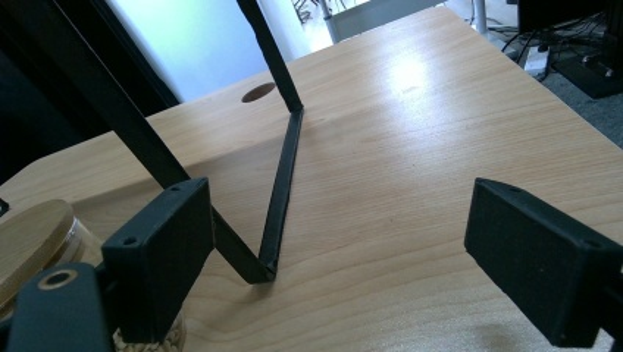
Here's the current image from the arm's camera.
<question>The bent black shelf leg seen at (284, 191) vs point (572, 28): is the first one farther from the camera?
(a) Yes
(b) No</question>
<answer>b</answer>
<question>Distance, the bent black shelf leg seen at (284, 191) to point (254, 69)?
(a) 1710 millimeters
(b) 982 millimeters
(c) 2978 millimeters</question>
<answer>a</answer>
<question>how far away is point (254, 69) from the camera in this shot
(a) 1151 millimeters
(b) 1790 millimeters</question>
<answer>b</answer>
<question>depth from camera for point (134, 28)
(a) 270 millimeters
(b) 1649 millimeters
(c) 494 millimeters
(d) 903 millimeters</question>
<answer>b</answer>
